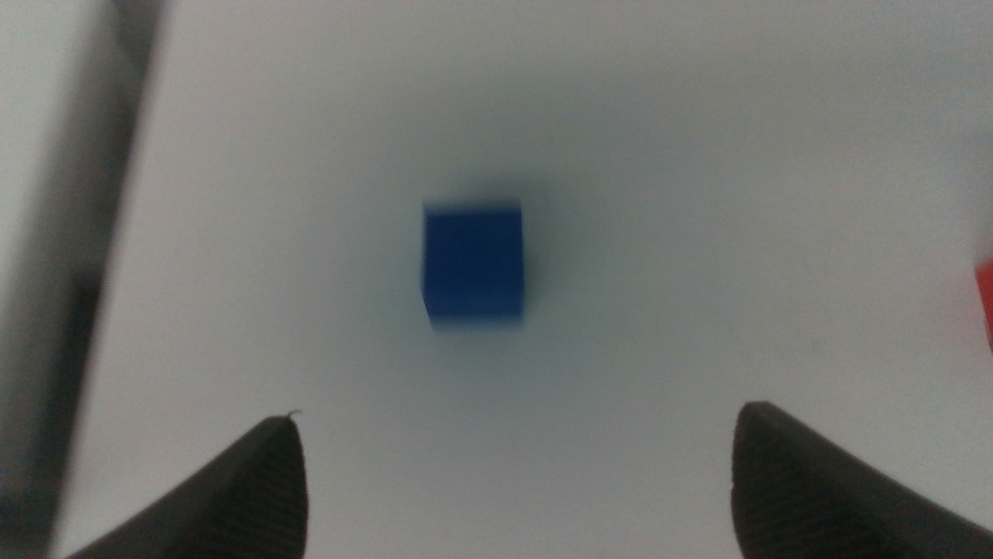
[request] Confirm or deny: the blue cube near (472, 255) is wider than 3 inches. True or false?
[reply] false
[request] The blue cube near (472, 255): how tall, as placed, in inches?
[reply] 2.3 inches
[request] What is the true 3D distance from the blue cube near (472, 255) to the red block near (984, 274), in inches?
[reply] 10.8 inches
